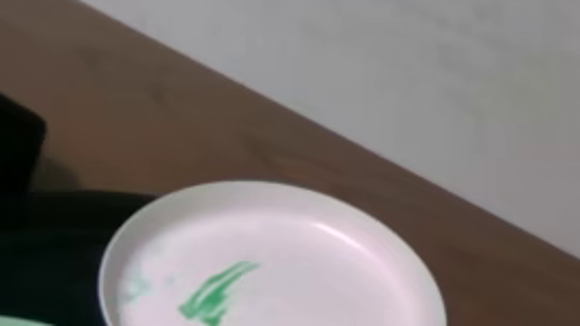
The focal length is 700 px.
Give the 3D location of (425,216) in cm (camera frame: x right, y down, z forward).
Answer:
(11.4, 4.5, 57.5)

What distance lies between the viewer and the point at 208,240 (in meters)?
0.409

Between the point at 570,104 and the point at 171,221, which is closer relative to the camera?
the point at 171,221

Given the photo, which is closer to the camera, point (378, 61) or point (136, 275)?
point (136, 275)

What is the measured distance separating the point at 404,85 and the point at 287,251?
271mm

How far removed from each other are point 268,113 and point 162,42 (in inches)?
6.50

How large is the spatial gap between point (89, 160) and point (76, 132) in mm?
41

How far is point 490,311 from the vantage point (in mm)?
469

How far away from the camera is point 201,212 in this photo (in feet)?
1.364

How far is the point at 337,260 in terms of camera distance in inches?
16.56

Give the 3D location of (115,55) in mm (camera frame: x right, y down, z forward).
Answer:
(-164, -101, 706)

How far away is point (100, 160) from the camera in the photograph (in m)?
0.515

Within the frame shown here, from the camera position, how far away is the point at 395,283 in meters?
0.405

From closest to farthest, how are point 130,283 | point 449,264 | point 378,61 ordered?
point 130,283
point 449,264
point 378,61

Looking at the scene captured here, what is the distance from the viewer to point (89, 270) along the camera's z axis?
393 mm

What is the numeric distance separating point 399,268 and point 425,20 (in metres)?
0.282

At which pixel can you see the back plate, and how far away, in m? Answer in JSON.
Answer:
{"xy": [274, 305], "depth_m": 0.382}

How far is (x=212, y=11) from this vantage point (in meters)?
0.731
